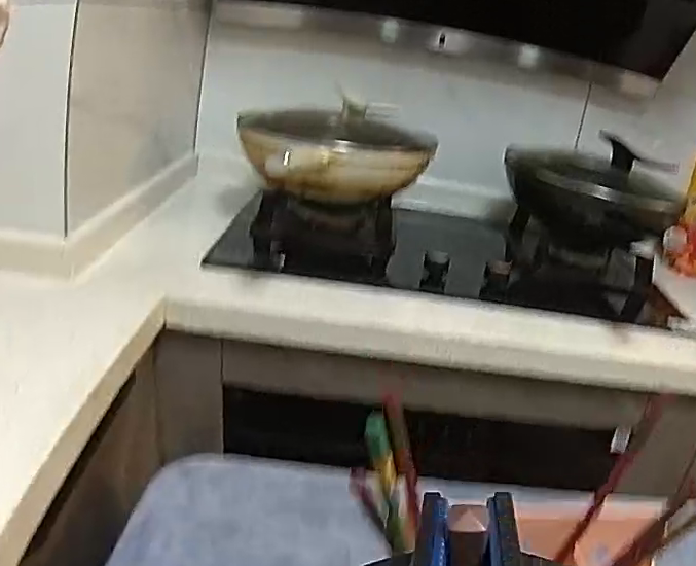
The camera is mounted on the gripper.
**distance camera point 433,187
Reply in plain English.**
In this image, the depth of point 433,187 is roughly 1290 millimeters.

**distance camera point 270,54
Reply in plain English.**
In this image, the depth of point 270,54 is roughly 1224 millimeters.

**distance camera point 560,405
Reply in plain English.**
In this image, the depth of point 560,405 is roughly 815 millimeters.

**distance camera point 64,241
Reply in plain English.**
In this image, the depth of point 64,241 is roughly 766 millimeters.

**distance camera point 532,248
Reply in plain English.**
In this image, the depth of point 532,248 is roughly 1045 millimeters.

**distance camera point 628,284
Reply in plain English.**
In this image, the depth of point 628,284 is roughly 999 millimeters.

